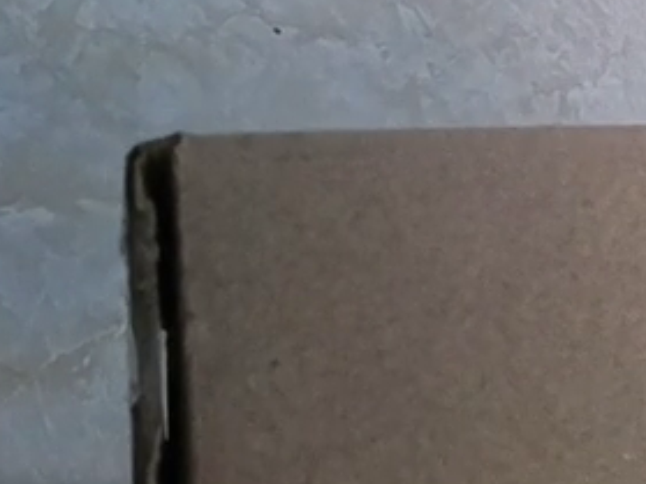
> What is the true 3D distance from the point at column 283, row 281 to the point at column 295, row 149? (Unit: cm) Format: JSON
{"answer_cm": 1.3}
> Work out how far the point at column 318, row 195 is from the camera's viewpoint. (Unit: cm) Format: JSON
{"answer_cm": 6.6}
> Is it the point at column 283, row 281 or the point at column 309, row 49 that's closer to the camera? Format: JSON
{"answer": "point at column 283, row 281"}
> Between the point at column 468, row 279 and the point at column 103, row 462, which is at greater depth? Format: JSON
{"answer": "point at column 103, row 462"}
> How far is the point at column 318, row 195 from the point at column 309, row 49? (Unit: cm) Format: JSON
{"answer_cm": 24.8}
> Checking: how far is the point at column 584, row 167 from my camera right now? (Unit: cm) Format: JSON
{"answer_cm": 7.2}
> please estimate depth for the point at column 295, row 149
(Unit: cm) Format: JSON
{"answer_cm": 6.9}
> How much is the distance from the point at column 584, row 167 to the point at column 103, row 462? (Unit: cm) Format: JSON
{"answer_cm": 16.4}
